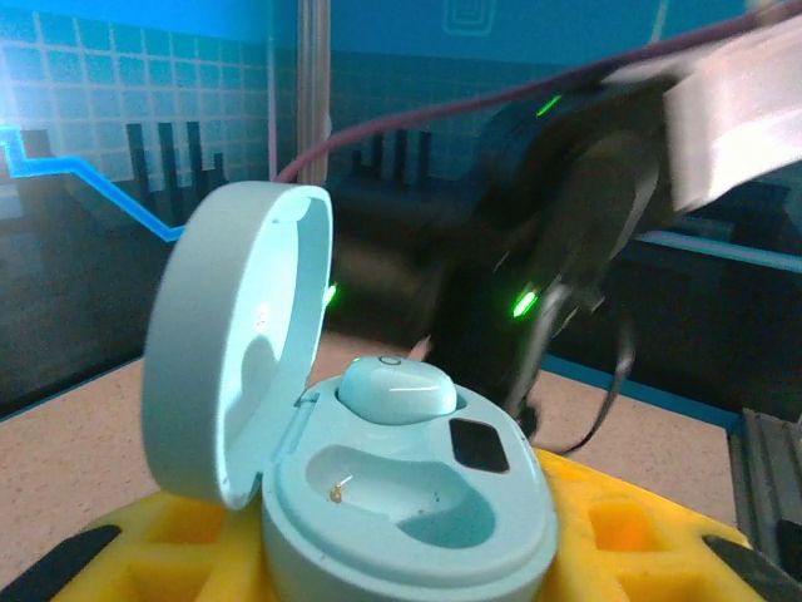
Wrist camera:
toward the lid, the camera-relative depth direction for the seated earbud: closer
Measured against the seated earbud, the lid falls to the left in the image.
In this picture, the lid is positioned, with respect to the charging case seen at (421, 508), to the left.
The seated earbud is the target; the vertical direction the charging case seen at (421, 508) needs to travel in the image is up.
